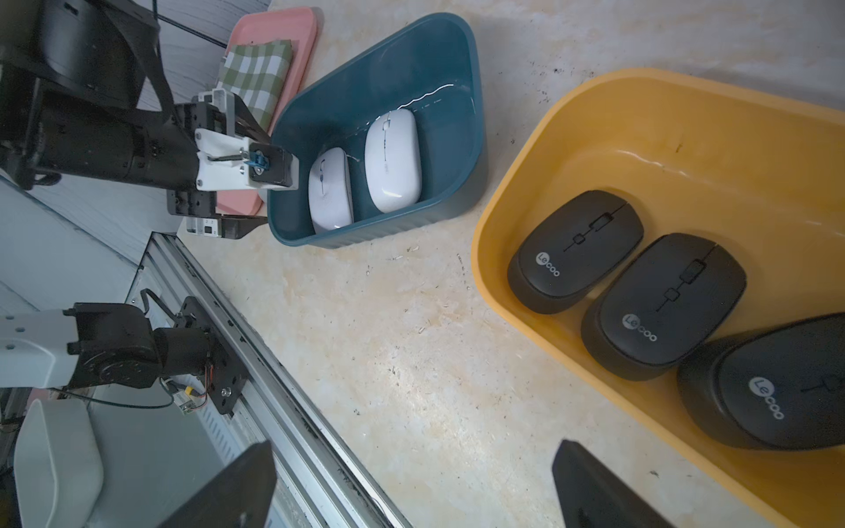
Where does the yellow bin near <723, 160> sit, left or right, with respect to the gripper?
Right for the yellow bin near <723, 160>.
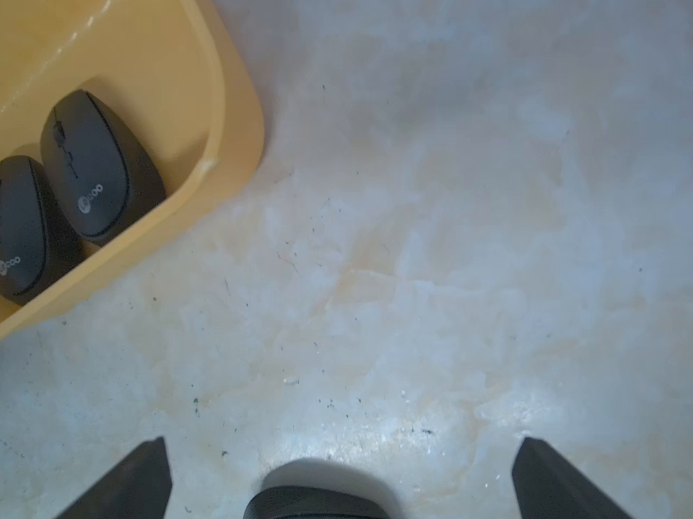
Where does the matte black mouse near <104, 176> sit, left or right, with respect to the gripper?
Left for the matte black mouse near <104, 176>.
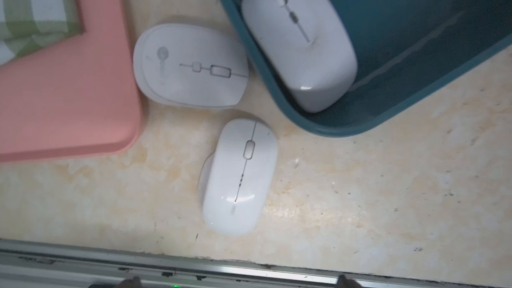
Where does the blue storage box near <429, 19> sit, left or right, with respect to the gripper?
Right for the blue storage box.
